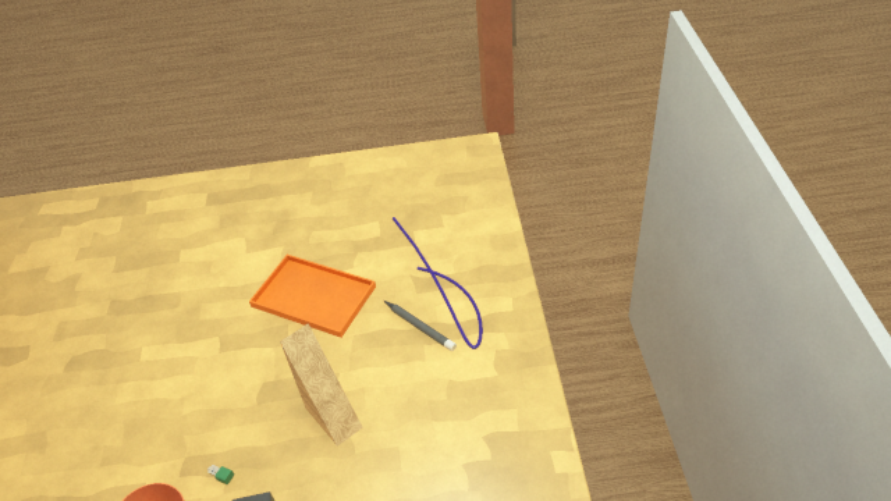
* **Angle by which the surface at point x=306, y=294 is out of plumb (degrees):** 90°
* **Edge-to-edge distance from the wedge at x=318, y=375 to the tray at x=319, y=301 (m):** 0.096m
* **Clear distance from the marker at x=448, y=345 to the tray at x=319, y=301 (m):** 0.028m
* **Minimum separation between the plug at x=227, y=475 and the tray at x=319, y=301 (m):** 0.254m
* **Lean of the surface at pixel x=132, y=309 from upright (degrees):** 90°
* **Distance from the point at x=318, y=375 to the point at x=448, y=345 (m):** 0.212m
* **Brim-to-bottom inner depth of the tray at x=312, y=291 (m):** 0.011m
